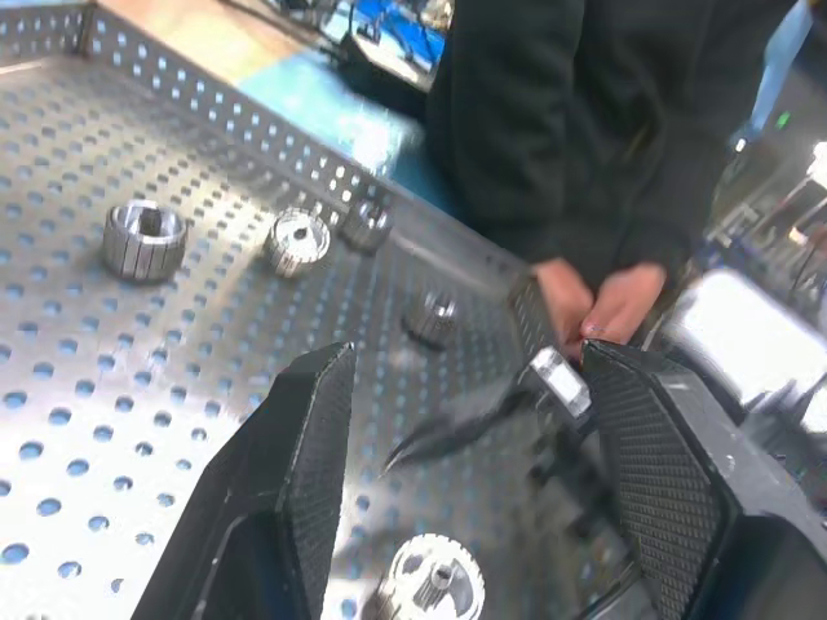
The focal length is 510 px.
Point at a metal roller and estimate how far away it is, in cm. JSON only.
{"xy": [145, 233], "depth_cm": 24.0}
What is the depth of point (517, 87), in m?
0.455
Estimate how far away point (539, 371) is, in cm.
19.2
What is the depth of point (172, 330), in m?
0.229
